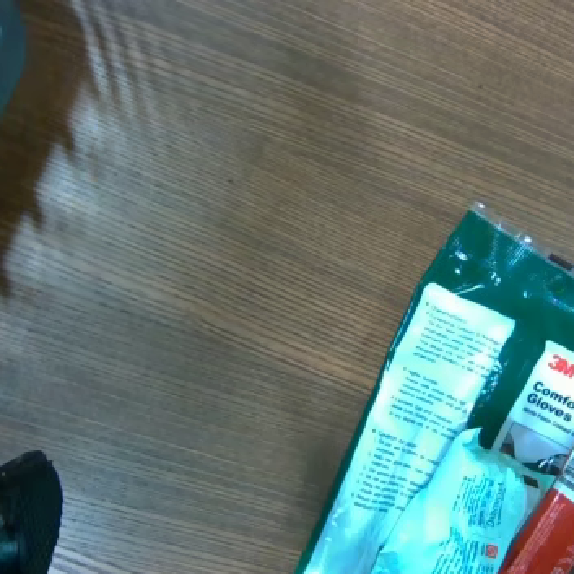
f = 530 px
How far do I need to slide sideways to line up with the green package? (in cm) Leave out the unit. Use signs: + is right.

8.2

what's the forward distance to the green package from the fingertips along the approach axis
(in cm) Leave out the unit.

16.0

